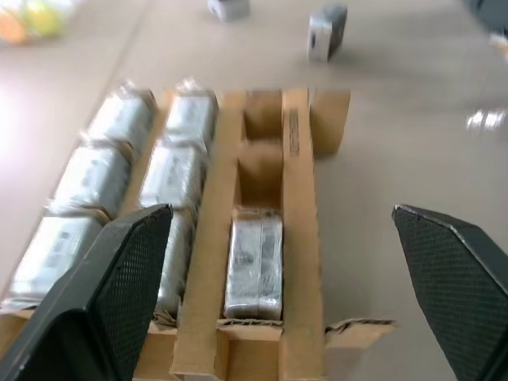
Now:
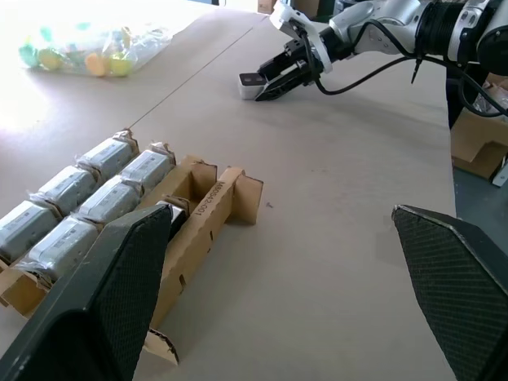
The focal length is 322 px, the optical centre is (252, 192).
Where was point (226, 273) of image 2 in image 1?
[348, 217]
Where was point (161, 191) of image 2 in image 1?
[226, 143]
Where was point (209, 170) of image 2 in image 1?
[272, 100]
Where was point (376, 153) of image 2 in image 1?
[406, 40]
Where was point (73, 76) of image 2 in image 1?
out of view
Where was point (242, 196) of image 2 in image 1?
[322, 119]
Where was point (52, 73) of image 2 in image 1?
out of view
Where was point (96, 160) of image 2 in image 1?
[117, 130]
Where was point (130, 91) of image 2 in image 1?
[75, 50]
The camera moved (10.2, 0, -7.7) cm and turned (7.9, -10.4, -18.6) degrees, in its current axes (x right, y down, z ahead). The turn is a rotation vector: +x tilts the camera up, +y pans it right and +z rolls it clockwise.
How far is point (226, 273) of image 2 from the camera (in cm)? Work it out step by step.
Match in image 1: (348, 217)
Lens distortion: small
Without the rotation = (348, 217) rotated by (-7.9, 10.4, 18.6) degrees = (397, 308)
Shift in x = 397 - 226 = 171 px
Pixels from centre = 397 - 252 = 145 px
Depth = (focal length × move right - pixels from centre × move ahead) / shift = (322 × 10.2 - 145 × (-7.7)) / 171 = (3284.4 - (-1116.5)) / 171 = 4400.9 / 171 = 25.7 cm
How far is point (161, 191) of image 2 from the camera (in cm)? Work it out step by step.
Match in image 1: (226, 143)
Lens distortion: small
Without the rotation = (226, 143) rotated by (-7.9, 10.4, 18.6) degrees = (293, 191)
Shift in x = 293 - 161 = 132 px
Pixels from centre = 293 - 252 = 41 px
Depth = (focal length × move right - pixels from centre × move ahead) / shift = (322 × 10.2 - 41 × (-7.7)) / 132 = (3284.4 - (-315.7)) / 132 = 3600.1 / 132 = 27.3 cm
